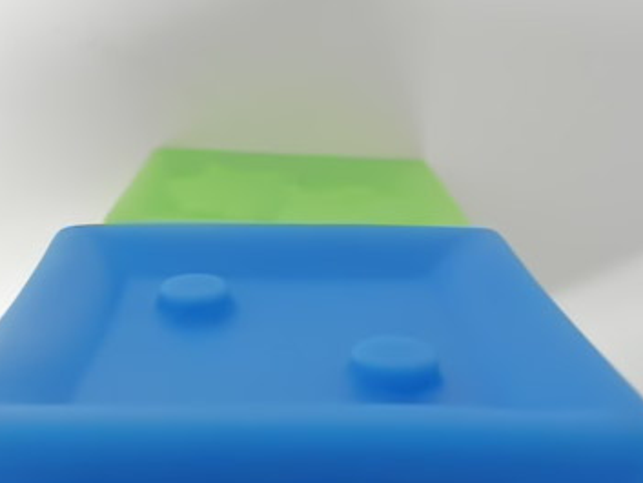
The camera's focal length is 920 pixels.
camera to the spot at (217, 26) distance pls
a) 0.10 m b) 0.17 m c) 0.06 m
Answer: b
camera to the spot at (155, 137) distance pls
a) 0.30 m b) 0.17 m
Answer: b
camera to the spot at (10, 135) distance pls
a) 0.17 m b) 0.33 m
Answer: a
camera to the spot at (113, 68) distance pls
a) 0.17 m b) 0.06 m c) 0.09 m d) 0.12 m
Answer: a
camera to the spot at (53, 469) distance pls
a) 0.04 m b) 0.02 m c) 0.03 m d) 0.07 m
Answer: d
camera to the spot at (148, 432) distance pls
a) 0.23 m b) 0.13 m c) 0.07 m
Answer: c
If I'm looking through this camera, how far away is the spot at (629, 161)?
a) 0.18 m b) 0.12 m
Answer: a
The spot at (53, 469) and the spot at (629, 161): distance?
a) 0.14 m b) 0.09 m
Answer: a
